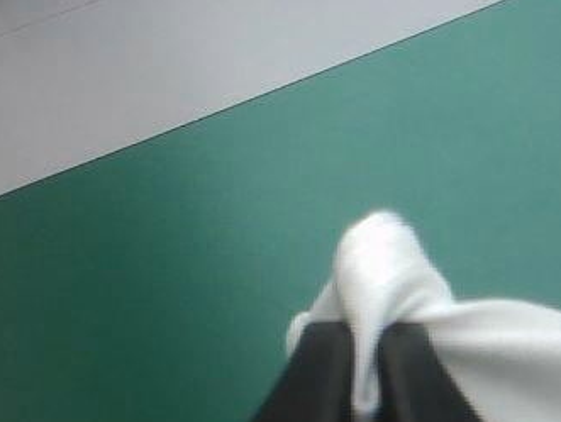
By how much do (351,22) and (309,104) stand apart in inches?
54.17

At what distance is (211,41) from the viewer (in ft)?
7.223

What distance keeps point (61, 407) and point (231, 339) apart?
0.129 m

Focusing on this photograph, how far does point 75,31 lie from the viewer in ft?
7.801

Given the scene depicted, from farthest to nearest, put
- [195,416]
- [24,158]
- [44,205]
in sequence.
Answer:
[24,158] > [44,205] > [195,416]

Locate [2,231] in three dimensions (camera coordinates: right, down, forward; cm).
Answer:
(-24.5, 1.7, 78.0)

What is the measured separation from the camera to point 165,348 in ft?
2.150

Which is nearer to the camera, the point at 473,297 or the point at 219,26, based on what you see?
the point at 473,297

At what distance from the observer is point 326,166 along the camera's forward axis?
74.0 centimetres

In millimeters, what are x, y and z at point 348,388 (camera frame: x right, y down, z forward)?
(8, 22, 103)

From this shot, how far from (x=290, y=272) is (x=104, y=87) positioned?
1616 millimetres

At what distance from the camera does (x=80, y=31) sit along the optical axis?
93.36 inches

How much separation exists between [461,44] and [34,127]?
1552 millimetres

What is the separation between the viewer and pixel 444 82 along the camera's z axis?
2.544 feet

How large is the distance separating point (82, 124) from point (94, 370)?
5.016 ft

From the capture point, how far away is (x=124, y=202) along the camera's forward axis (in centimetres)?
77.0

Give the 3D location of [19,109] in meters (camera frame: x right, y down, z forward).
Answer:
(-0.659, -0.262, 2.209)

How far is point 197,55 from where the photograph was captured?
2179 millimetres

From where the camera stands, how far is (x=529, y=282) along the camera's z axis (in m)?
0.615

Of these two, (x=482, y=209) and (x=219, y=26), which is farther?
(x=219, y=26)

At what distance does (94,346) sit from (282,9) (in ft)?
5.514

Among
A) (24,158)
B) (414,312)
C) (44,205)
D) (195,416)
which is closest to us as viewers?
(414,312)
